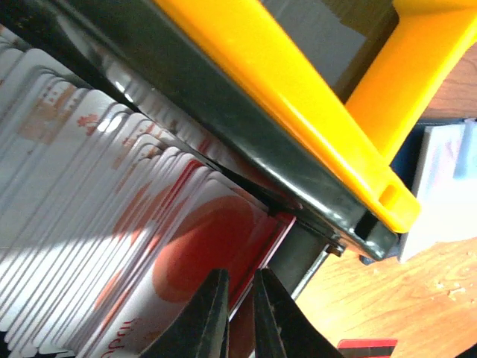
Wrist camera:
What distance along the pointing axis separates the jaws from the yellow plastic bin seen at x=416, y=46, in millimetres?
87 mm.
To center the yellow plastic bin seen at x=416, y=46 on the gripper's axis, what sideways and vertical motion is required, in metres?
Right by 0.087 m and up by 0.072 m.
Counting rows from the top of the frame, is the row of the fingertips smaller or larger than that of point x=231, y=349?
Smaller.
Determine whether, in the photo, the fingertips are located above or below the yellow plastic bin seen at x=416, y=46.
Below.
